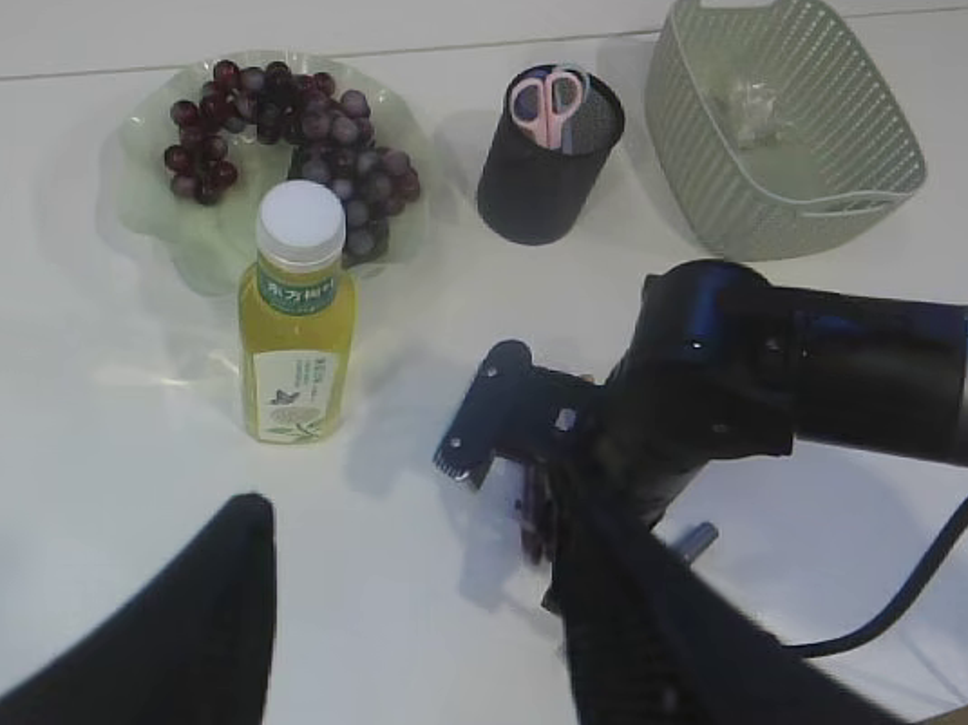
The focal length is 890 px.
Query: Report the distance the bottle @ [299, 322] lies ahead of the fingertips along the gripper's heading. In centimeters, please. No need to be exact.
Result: 31 centimeters
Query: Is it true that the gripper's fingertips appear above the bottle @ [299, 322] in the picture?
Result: no
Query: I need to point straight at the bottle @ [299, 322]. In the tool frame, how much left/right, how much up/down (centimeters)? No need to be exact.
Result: 6 centimeters to the left; 9 centimeters down
